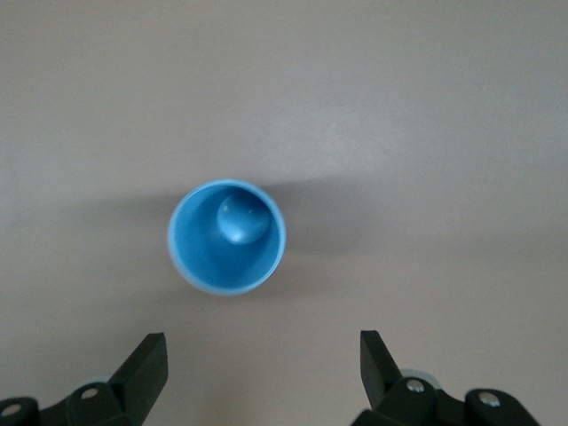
What's the camera depth reading for the surface at column 193, row 311? [cm]
Answer:
The depth is 36.3 cm.
20 cm — is the surface at column 303, row 102 closer than that to the camera?
Answer:
no
The surface at column 67, row 116 and the surface at column 303, row 102: distance? [cm]
Answer:
Looks like 23.3 cm.
distance from the surface at column 523, row 258 to the surface at column 51, row 39? [cm]
Answer:
Roughly 52.2 cm.
How far is the surface at column 204, row 49 from me, looking through this camera? [cm]
Answer:
It's 32.9 cm away.
What is the distance between the camera and the surface at column 523, row 258? [cm]
Answer:
Its depth is about 35.8 cm.
camera to the surface at column 358, row 77 distance pls
[cm]
Answer:
I'd say 33.3 cm.
Using depth, how far is the surface at column 193, row 311 from the surface at column 204, row 49? [cm]
Answer:
Around 26.5 cm.
